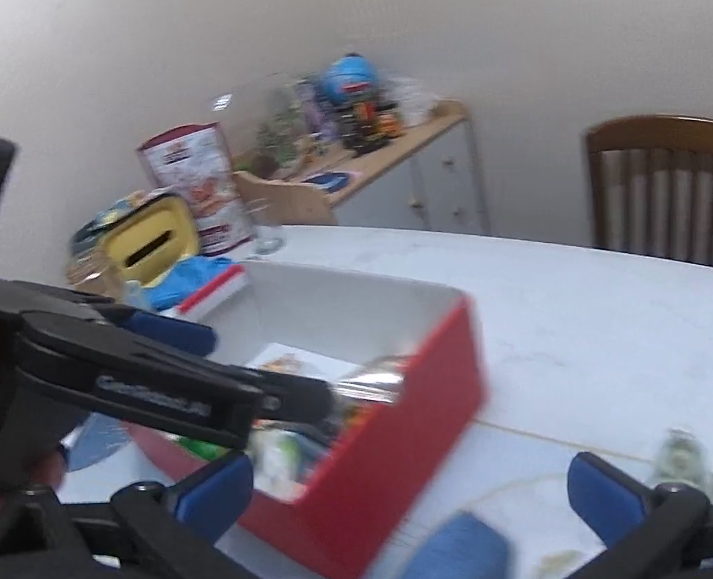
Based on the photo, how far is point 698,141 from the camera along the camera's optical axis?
0.884 m

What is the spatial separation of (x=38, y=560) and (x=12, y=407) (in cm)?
12.9

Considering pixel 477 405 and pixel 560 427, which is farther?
pixel 477 405

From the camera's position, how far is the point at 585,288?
0.521m

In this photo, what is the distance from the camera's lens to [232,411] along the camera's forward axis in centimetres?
16.3

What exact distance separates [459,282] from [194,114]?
0.730 m

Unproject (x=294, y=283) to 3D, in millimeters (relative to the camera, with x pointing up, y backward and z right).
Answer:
(6, -510, -62)

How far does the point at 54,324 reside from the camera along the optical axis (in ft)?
0.477

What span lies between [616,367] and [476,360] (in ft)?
0.451

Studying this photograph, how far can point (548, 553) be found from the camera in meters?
0.284

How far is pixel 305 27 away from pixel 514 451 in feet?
3.982

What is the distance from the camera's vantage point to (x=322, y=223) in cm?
88.8

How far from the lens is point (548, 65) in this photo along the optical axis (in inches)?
41.85

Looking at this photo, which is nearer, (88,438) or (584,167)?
(88,438)

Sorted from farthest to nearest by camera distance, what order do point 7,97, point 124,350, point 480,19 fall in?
point 480,19, point 7,97, point 124,350

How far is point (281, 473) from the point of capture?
36.5cm

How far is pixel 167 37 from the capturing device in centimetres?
92.6

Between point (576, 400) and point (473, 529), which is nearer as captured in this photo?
point (473, 529)

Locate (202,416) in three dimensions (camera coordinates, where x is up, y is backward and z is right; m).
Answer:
(-0.040, -0.158, -0.051)

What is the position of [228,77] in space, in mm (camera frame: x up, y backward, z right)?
(483, -1067, -298)

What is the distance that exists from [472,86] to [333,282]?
94.6 centimetres

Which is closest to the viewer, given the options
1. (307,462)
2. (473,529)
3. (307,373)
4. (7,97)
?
(473,529)

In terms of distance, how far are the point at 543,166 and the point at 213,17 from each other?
0.879 metres
